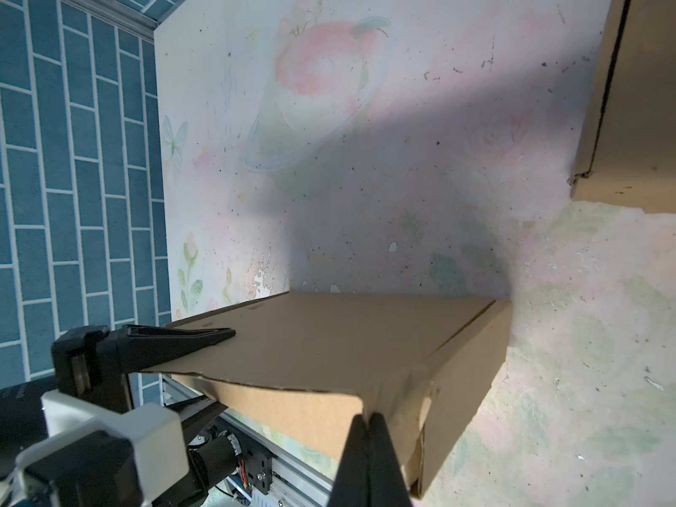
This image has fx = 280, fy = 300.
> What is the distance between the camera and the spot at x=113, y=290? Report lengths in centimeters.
about 65.9 centimeters
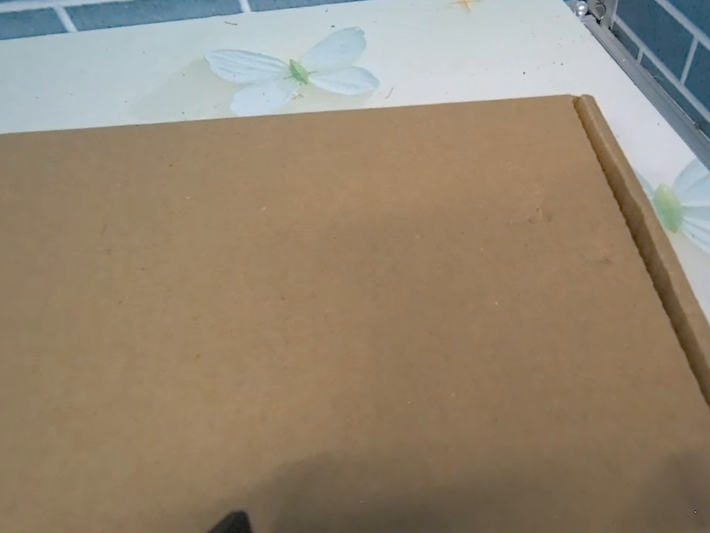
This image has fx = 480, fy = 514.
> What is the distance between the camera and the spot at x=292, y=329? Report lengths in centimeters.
about 14.7 centimeters
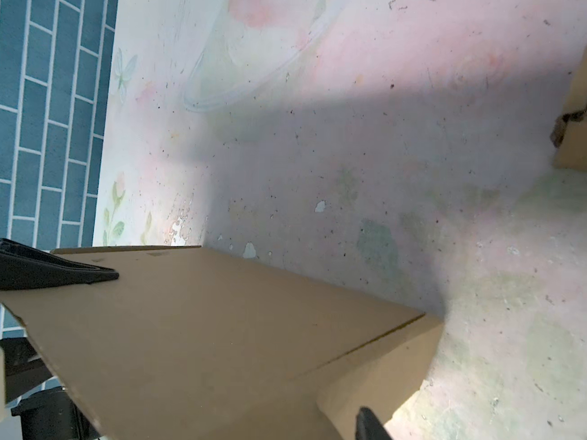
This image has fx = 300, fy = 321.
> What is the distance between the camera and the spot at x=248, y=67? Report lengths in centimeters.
about 37.2 centimeters
